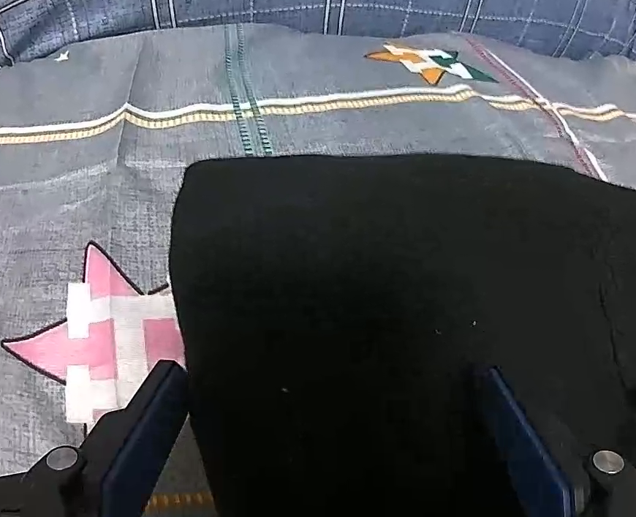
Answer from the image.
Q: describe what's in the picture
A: A dark piece of folded fabric lies on a patterned sheet, with the two gripper fingers reaching in from the bottom corners.
Q: ok so the spot @ 398,335 and the surface at 10,146, which one is further away from the camera in this shot
A: surface at 10,146
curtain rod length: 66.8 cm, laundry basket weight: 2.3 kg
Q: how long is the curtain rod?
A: 66.8 cm long
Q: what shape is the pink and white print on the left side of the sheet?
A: It's a star with pointed arms.
Q: Need depth of the grey patterned bedsheet @ 33,189 from the camera. [mm] Number only.
A: 203
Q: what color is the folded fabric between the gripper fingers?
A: The folded fabric is black.
